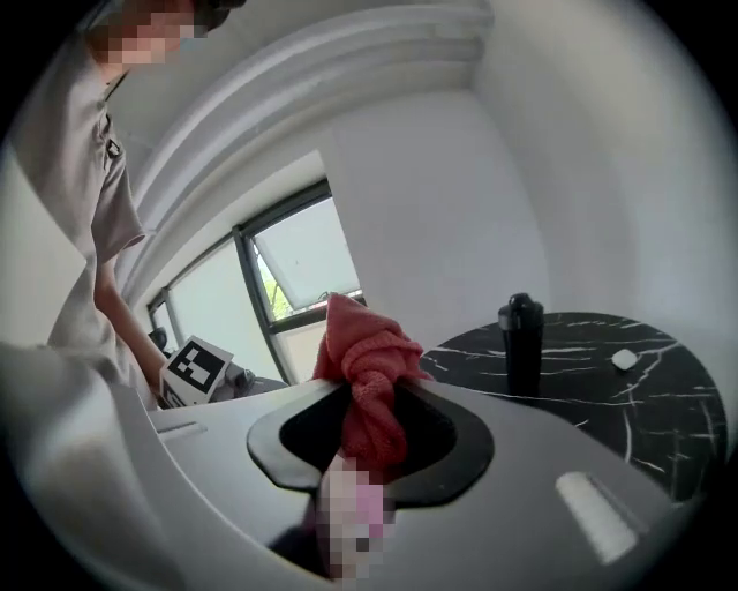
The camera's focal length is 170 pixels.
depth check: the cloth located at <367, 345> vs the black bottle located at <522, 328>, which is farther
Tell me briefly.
I think the black bottle.
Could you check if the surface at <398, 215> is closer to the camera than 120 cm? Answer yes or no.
yes
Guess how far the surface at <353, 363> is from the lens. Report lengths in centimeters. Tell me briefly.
I'd say 9.7 cm.
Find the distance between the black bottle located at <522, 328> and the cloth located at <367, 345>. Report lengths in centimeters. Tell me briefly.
They're about 30.1 cm apart.
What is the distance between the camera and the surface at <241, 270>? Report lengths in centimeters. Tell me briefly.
Roughly 127.1 cm.
